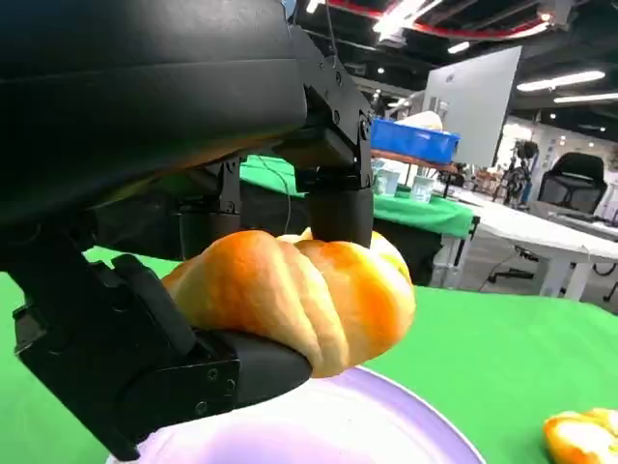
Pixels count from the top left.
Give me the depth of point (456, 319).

46.6 centimetres.

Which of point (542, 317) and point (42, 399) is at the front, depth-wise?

Point (42, 399).

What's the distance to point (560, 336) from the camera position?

46.9 centimetres.

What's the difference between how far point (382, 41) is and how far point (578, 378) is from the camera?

444.2 centimetres.

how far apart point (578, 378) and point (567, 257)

71.8 centimetres.

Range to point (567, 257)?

97.1 centimetres.

